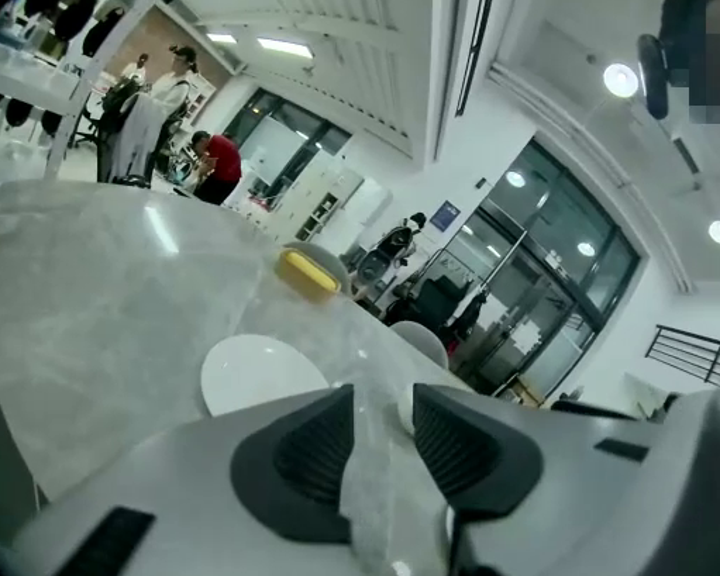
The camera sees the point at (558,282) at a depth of 8.9 feet.
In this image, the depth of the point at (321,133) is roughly 11.6 feet.
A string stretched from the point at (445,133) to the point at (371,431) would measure 10.1 feet.
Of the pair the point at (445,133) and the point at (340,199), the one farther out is the point at (340,199).
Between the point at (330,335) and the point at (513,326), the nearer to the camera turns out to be the point at (330,335).
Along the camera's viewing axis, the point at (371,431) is 0.9 feet out.
